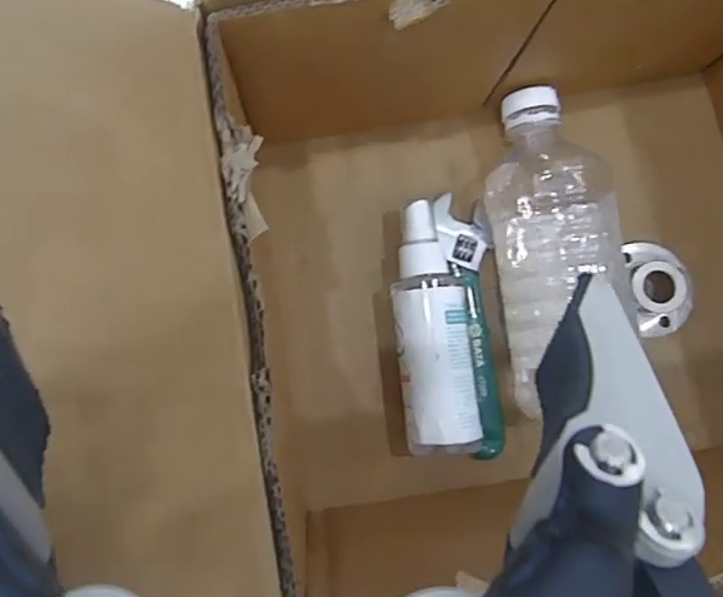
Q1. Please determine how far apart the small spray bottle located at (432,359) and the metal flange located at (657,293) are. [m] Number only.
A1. 0.140

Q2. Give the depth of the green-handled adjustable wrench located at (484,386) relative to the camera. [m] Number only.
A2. 0.336

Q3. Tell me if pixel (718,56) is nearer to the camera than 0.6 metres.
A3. Yep

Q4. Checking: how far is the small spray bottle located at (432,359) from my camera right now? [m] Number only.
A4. 0.325

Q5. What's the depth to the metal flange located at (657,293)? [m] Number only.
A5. 0.363

